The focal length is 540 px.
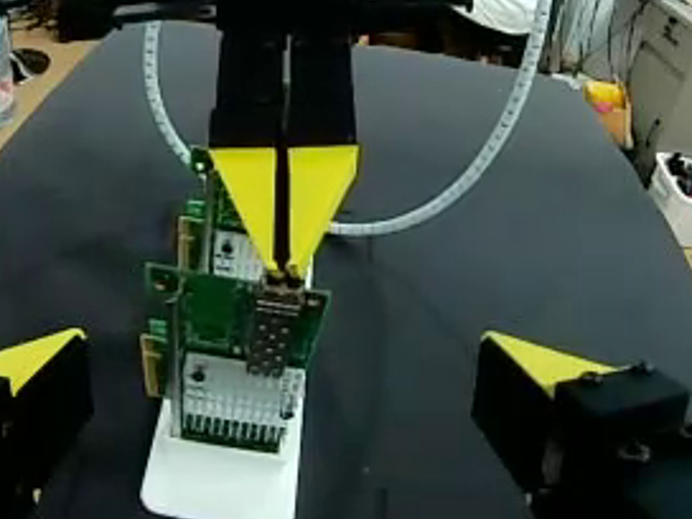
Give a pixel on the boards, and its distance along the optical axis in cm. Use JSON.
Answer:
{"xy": [237, 342], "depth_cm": 19.7}

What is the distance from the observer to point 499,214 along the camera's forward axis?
19.04 inches

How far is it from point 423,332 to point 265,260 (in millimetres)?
240

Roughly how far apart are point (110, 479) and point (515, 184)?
443 millimetres

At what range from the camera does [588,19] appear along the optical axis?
2.27 metres

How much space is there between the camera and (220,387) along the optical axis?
0.22 metres

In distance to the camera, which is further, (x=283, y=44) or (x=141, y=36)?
(x=141, y=36)

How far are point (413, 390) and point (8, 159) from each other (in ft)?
1.29

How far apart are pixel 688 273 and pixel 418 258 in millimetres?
291

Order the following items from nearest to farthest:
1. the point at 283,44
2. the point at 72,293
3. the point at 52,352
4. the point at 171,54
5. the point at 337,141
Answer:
the point at 52,352 → the point at 337,141 → the point at 283,44 → the point at 72,293 → the point at 171,54

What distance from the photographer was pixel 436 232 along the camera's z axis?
0.45 meters

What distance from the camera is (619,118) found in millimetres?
1664

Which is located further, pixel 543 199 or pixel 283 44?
pixel 543 199

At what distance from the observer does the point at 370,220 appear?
450mm

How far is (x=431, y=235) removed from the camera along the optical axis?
0.45 meters

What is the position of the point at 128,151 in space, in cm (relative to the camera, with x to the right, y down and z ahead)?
(-19.9, -9.5, 45.6)

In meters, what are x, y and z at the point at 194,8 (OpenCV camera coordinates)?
(-0.055, -0.090, 0.174)

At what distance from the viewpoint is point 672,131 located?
176.2 cm
